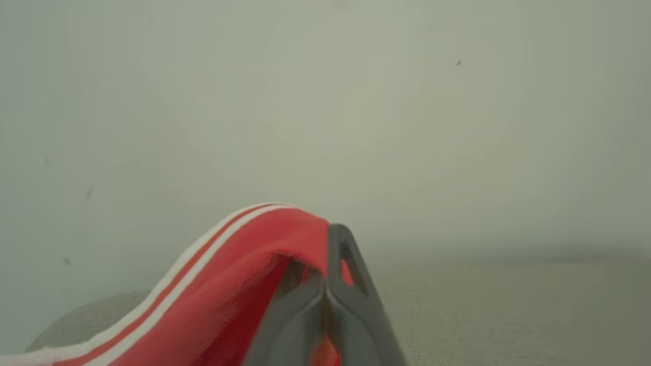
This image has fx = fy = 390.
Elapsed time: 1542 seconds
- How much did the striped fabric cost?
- The photo doesn't show what the fabric cost, so I can't tell.
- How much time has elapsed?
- 1542 seconds have elapsed.
- At what distance from the camera does the spot at (x=484, y=101) appear?
- 422 millimetres
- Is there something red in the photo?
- Yes, there is red fabric in the photo.
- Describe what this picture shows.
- A dark gripper is at a piece of red fabric with white stripes, with a grey-green surface and a plain pale wall behind it.
- Estimate depth: the point at (x=584, y=353).
- 320 millimetres
